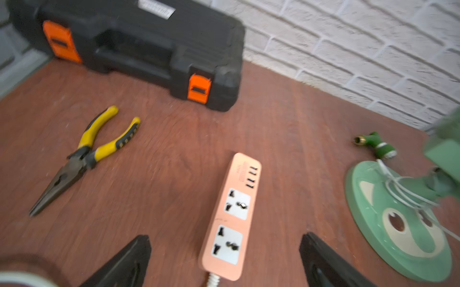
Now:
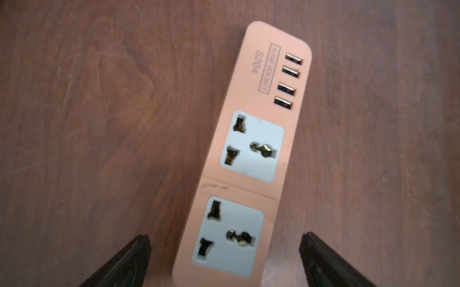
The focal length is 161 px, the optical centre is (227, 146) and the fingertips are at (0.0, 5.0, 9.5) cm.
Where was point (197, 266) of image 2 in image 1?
[213, 257]
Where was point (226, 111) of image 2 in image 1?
[226, 188]
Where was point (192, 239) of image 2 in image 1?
[211, 244]
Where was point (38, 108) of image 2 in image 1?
[139, 183]
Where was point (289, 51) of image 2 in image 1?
[251, 165]
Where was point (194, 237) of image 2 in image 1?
[212, 243]
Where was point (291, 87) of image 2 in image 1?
[253, 179]
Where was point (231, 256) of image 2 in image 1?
[228, 254]
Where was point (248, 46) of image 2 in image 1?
[234, 163]
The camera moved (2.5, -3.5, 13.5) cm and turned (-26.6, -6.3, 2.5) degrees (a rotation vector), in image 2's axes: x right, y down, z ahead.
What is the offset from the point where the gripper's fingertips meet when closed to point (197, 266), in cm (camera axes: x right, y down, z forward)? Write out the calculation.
Match in image 1: (213, 257)
Lens distortion: small
Corrected for the turn = (213, 257) rotated by (26.6, 6.3, -2.5) degrees = (234, 168)
Disparity in y = 168 - 266 = -98 px
Pixels from centre = 168 - 146 = 22 px
Depth = (focal length × move down - pixels from centre × move ahead) / disparity = (161 × (-3.5) - 22 × 13.5) / (-98) = (-563.5 - 297) / (-98) = -860.5 / (-98) = 8.8 cm
Right of the camera ≈ -1.6 cm
Down from the camera ≈ 6.1 cm
Offset = (right, down, depth) - fingertips = (-1.6, 6.1, 8.8) - (0.0, 5.0, 9.5) = (-1.6, 1.1, -0.7) cm
Between the fingers? yes
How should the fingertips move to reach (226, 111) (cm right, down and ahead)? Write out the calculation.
Match in image 1: (226, 188)
Lens distortion: small
Corrected for the turn = (226, 188) rotated by (26.6, 6.3, -2.5) degrees = (244, 111)
Disparity in x = 244 - 226 = 18 px
Pixels from centre = 244 - 227 = 17 px
Depth = (focal length × move right - pixels from centre × move ahead) / disparity = (161 × 2.5 - 17 × 13.5) / 18 = (402.5 - 229.5) / 18 = 173 / 18 = 9.6 cm
Right of the camera ≈ 0.0 cm
Down from the camera ≈ -1.9 cm
Offset = (right, down, depth) - fingertips = (0.0, -1.9, 9.6) - (0.0, 5.0, 9.5) = (0.0, -6.9, 0.1) cm
Between the fingers? no
